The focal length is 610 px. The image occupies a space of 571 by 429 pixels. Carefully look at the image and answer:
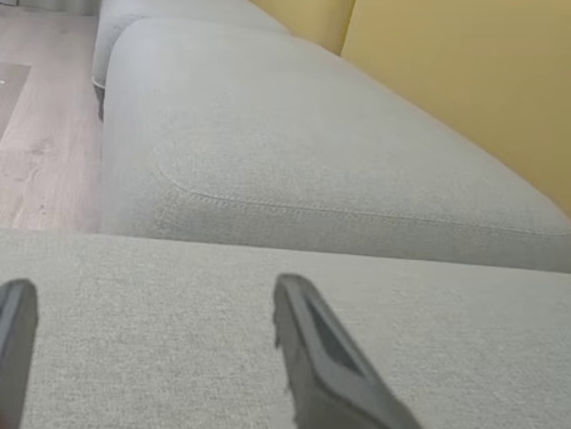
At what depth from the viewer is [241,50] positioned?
50.44 inches

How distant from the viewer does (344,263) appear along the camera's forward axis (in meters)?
0.50

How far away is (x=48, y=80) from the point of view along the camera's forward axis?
212.3 cm

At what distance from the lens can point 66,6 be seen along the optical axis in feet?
11.51

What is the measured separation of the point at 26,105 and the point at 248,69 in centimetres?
103.0

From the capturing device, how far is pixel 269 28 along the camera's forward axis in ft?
6.15

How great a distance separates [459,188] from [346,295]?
421 millimetres

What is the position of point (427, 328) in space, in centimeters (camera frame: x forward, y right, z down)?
(41.6, 8.9, 7.3)

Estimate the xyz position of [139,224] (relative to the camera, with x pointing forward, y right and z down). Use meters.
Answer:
(0.684, -0.166, 0.011)

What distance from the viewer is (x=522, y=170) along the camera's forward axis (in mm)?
1023

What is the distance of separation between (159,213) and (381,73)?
96.6 cm

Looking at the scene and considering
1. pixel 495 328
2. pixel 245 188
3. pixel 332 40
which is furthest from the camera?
pixel 332 40

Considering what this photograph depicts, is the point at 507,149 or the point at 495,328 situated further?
the point at 507,149

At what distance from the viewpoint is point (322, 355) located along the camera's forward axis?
0.09m

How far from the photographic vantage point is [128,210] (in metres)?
0.71

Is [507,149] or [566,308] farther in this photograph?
[507,149]

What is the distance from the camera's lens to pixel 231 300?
1.275 ft

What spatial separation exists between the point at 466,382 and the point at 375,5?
1371 mm

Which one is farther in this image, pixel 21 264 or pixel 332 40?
pixel 332 40

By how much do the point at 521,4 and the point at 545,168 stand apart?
29.4cm

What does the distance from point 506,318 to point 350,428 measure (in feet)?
1.33

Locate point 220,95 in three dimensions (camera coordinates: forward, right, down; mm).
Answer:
(916, -98, -176)

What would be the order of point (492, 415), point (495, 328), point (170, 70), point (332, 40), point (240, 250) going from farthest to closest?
point (332, 40), point (170, 70), point (240, 250), point (495, 328), point (492, 415)
